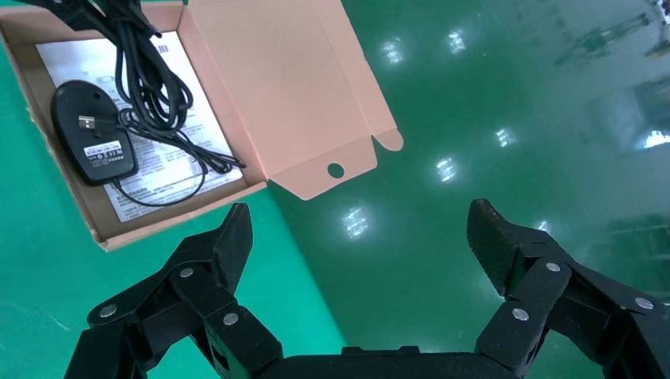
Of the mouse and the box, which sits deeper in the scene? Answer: box
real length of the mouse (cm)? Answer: 11.2
